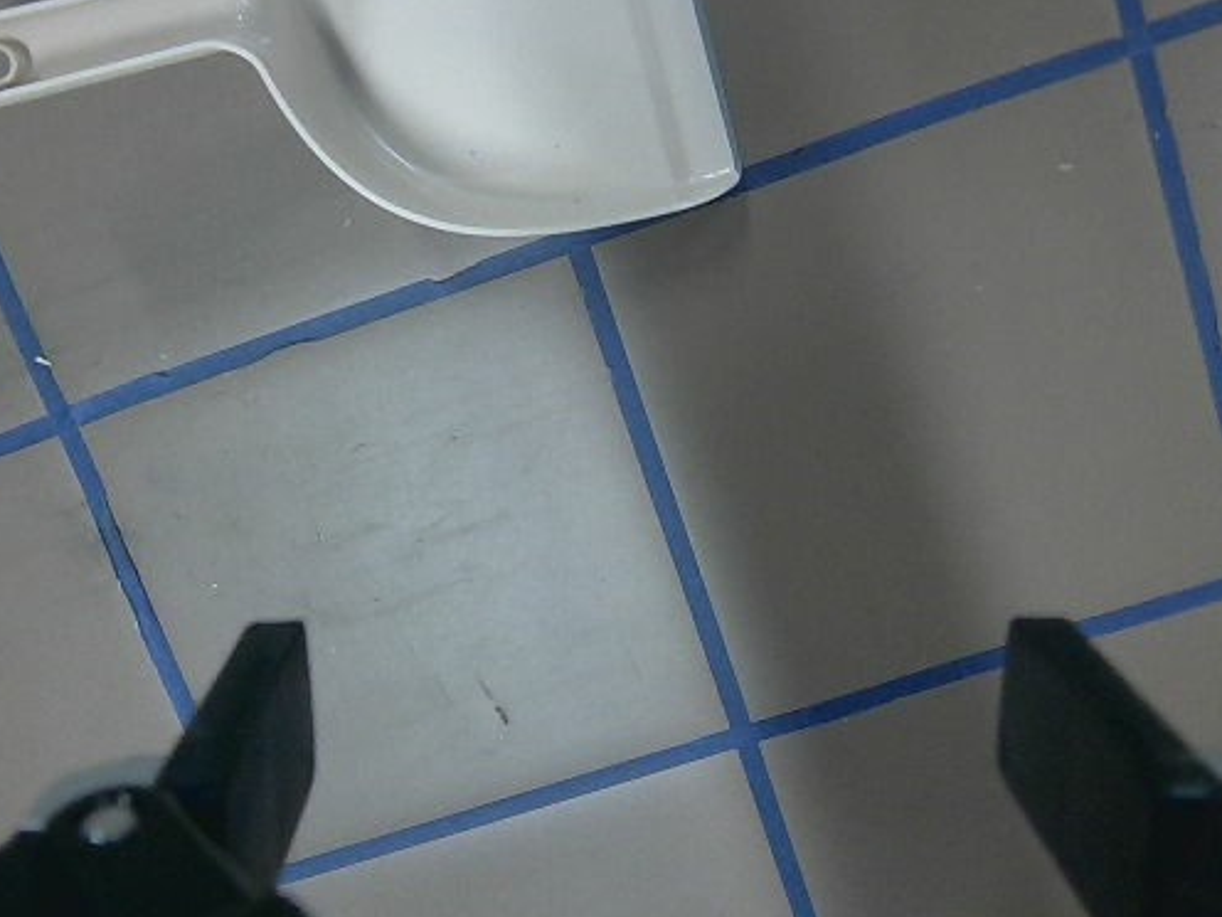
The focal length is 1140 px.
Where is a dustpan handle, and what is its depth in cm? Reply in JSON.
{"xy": [23, 52], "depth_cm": 45.2}
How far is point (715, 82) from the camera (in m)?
0.472
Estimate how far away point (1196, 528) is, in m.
0.490
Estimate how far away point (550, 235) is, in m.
0.488
